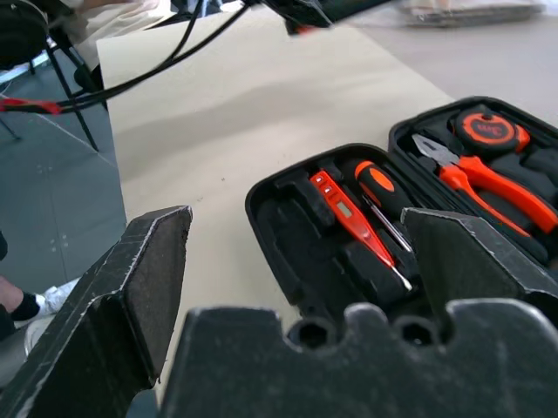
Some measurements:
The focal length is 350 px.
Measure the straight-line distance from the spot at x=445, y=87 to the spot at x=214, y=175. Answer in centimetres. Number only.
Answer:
29.9
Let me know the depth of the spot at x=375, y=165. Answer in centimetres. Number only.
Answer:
30.8
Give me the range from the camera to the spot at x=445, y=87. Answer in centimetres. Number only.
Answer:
42.4
